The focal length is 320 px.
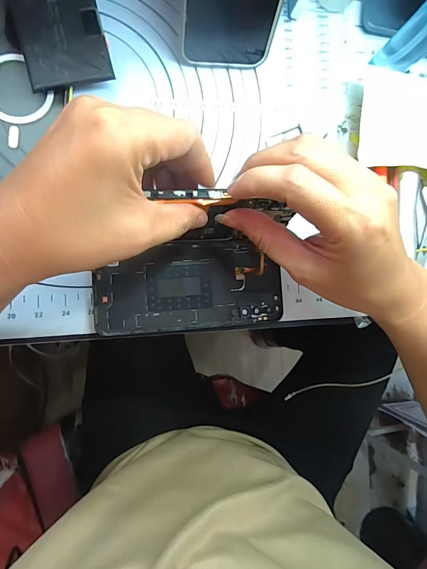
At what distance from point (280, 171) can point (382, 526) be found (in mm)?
1376

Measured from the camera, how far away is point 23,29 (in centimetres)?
23.4

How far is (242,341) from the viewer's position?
102.9 centimetres

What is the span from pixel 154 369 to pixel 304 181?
43.1cm

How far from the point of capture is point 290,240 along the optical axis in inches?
7.92

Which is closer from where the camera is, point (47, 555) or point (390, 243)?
point (390, 243)

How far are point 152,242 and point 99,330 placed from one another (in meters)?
0.118

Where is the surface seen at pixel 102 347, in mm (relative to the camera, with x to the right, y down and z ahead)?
(-173, 98, 500)

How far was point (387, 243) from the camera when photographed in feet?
0.568

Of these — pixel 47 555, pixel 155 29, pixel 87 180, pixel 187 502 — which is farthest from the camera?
pixel 187 502

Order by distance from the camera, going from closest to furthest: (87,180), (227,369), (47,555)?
(87,180) < (47,555) < (227,369)

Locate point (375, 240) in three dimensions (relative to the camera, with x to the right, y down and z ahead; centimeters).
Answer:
(8.4, -2.3, 16.7)

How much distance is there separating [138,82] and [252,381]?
91.3 centimetres

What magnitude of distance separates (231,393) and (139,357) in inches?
8.57

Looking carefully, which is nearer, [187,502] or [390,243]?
[390,243]

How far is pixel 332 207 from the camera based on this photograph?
0.163 meters

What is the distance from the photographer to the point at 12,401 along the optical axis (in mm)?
790

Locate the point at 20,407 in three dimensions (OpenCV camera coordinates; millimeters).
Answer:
(-494, 316, 824)

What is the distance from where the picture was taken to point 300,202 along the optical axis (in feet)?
0.542

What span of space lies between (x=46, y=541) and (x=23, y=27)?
38.5 cm

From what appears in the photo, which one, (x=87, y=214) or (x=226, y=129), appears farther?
(x=226, y=129)

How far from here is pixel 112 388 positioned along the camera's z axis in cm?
49.2

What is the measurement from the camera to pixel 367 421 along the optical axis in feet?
1.731
